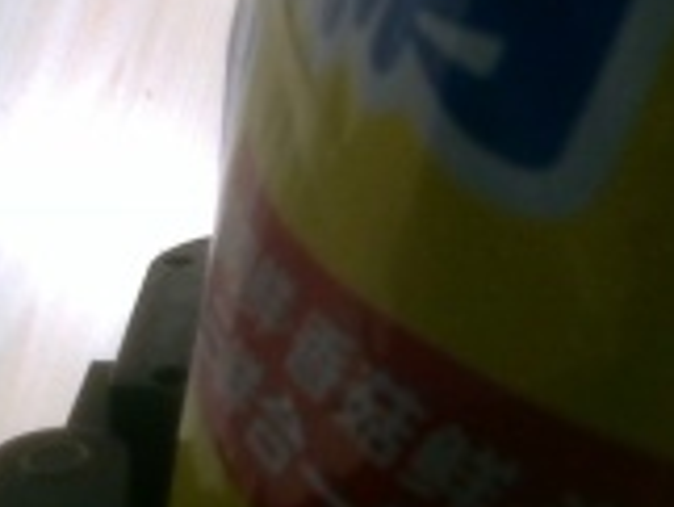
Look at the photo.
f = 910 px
| distance camera to the point at x=638, y=140 | 0.05 m |
| Euclidean the point at x=48, y=169–the point at x=286, y=341 | 0.24 m |
| d(the point at x=529, y=450, the point at x=6, y=123) | 0.23 m |
| nearest pick (the point at x=6, y=123, the point at x=529, y=450) | The point at x=529, y=450 |
| true distance the point at x=412, y=454 to the point at x=638, y=140 | 0.02 m |
| the point at x=286, y=341 distance from lens | 0.06 m |
